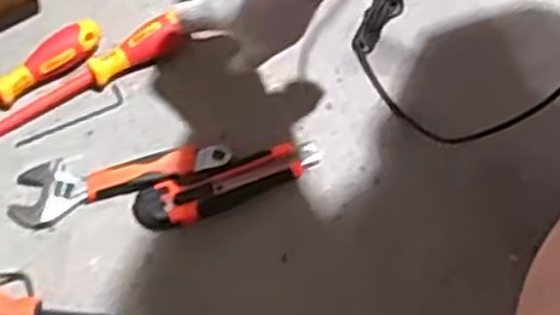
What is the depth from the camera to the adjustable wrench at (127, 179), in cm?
74.0
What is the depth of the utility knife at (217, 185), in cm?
73.3
